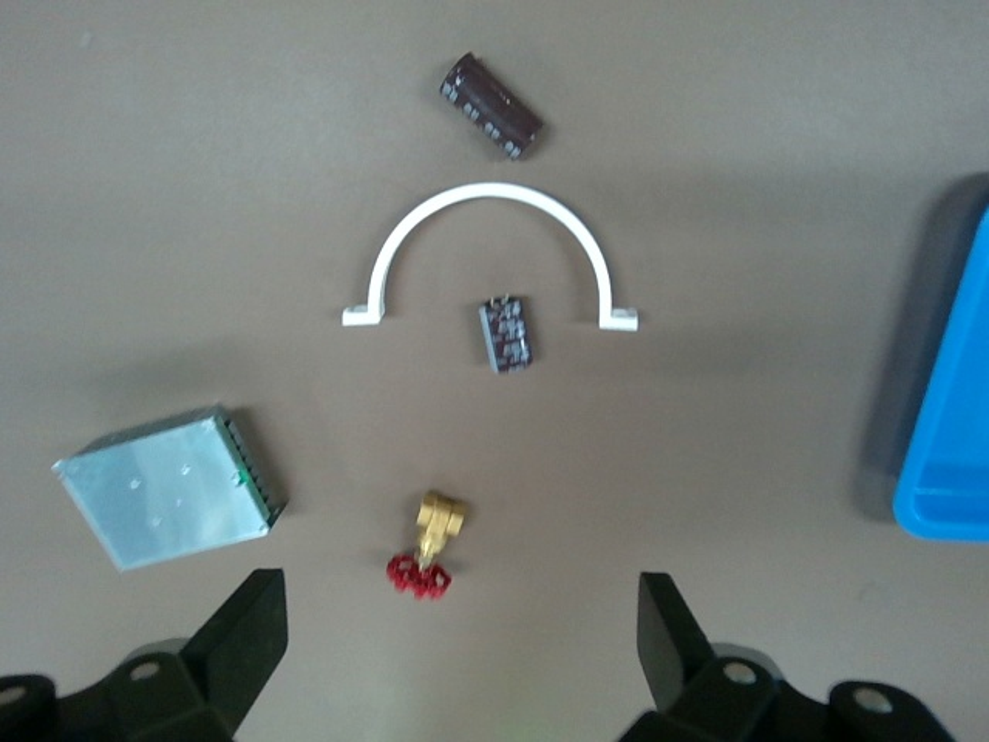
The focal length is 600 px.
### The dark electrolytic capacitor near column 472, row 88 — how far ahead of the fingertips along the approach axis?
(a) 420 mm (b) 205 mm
b

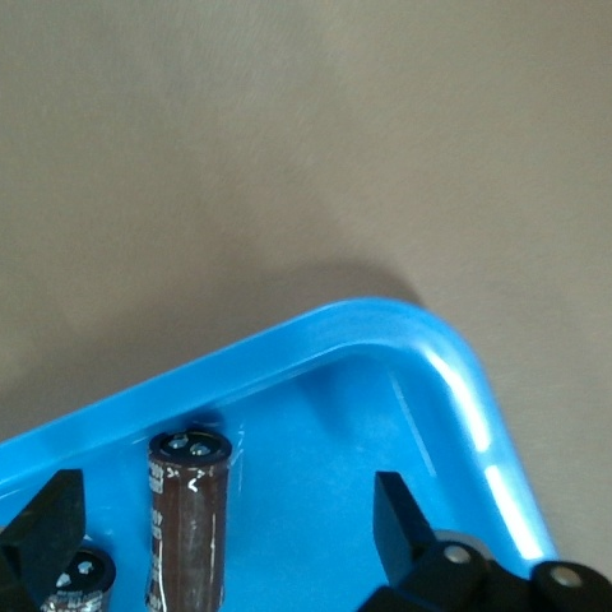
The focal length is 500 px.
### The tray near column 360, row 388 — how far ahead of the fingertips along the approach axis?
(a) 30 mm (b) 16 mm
b

